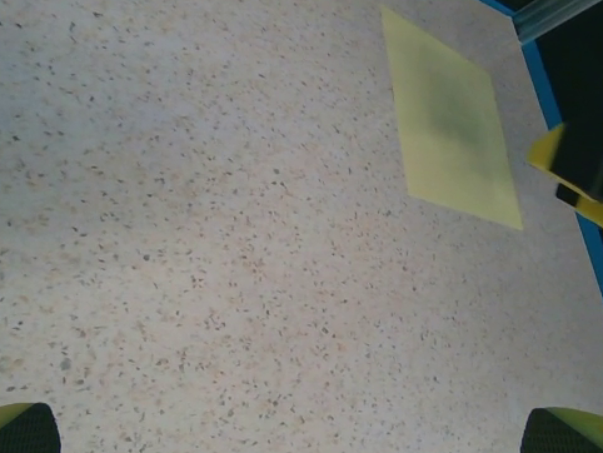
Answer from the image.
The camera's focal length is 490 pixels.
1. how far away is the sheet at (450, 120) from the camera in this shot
498 millimeters
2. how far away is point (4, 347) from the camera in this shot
189 millimeters
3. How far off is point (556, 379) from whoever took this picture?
481 millimeters
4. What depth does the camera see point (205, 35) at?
314 millimeters
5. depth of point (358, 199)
365 millimeters
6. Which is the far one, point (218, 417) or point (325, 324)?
point (325, 324)
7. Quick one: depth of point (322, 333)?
302 millimeters
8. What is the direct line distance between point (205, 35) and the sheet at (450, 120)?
280 millimeters
